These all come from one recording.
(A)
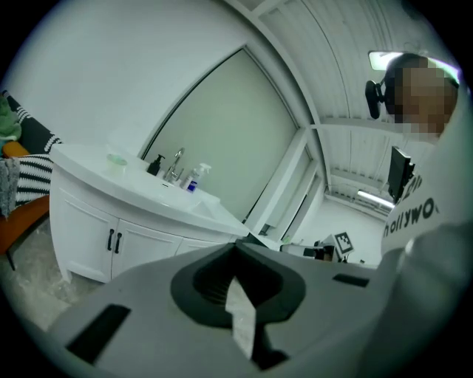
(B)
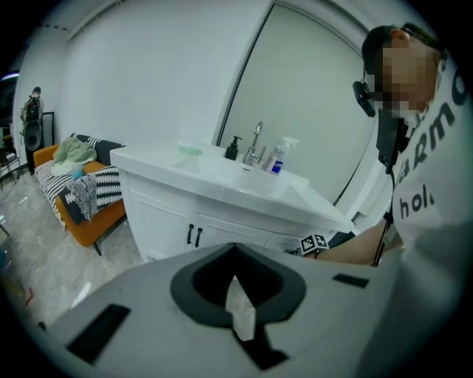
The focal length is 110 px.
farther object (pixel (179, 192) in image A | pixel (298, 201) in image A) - Pixel (298, 201) in image A
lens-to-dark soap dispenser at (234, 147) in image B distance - 628 mm
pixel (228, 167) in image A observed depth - 1246 mm
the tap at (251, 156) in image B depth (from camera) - 657 mm
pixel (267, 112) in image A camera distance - 1283 mm
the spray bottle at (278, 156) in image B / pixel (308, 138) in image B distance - 483 mm
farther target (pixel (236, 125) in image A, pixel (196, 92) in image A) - Pixel (236, 125) in image A
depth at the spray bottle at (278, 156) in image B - 635 mm
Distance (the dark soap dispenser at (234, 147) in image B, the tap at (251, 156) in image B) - 122 mm
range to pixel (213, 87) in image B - 540 mm
